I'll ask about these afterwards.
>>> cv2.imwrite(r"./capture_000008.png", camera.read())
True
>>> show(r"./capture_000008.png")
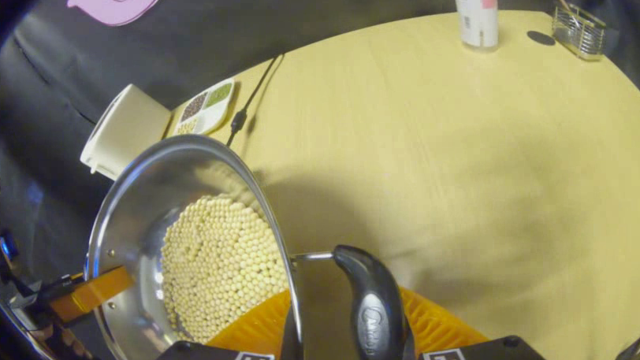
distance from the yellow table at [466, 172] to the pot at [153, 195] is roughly 33.1 cm
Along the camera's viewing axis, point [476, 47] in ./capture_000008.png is 28.7 cm out.
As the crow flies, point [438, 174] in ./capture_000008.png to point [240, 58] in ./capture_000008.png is 50.0 cm.
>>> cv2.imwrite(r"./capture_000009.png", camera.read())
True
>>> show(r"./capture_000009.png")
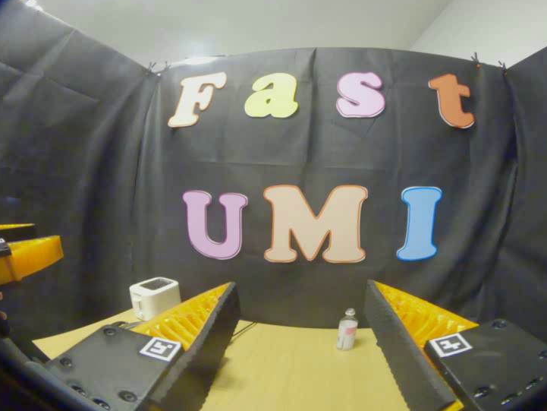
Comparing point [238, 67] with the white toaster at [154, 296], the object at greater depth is point [238, 67].
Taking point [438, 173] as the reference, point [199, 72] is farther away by 32.4 cm.
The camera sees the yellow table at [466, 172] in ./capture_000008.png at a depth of 22.8 cm.
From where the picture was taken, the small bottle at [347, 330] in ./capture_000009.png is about 68.4 cm away.
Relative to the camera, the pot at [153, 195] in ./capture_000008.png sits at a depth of 22.9 cm.
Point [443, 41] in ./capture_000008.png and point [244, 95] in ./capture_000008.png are 38.8 cm apart.
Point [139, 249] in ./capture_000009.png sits 106.3 cm from the camera.
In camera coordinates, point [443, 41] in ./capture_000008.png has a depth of 33.5 cm.
